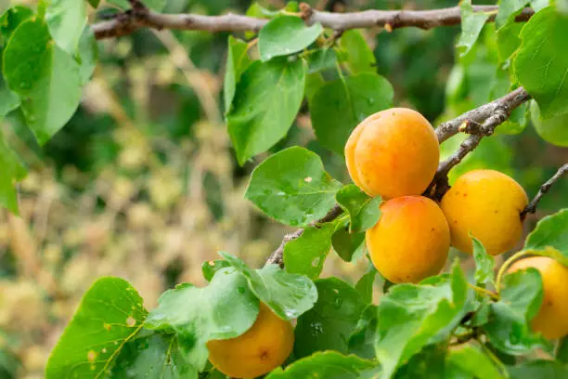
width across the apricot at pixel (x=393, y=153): 4.5 cm
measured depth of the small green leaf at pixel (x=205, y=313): 50.1 cm
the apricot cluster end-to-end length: 9.2 cm
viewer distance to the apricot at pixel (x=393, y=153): 51.6 cm
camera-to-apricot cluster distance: 50.4 cm
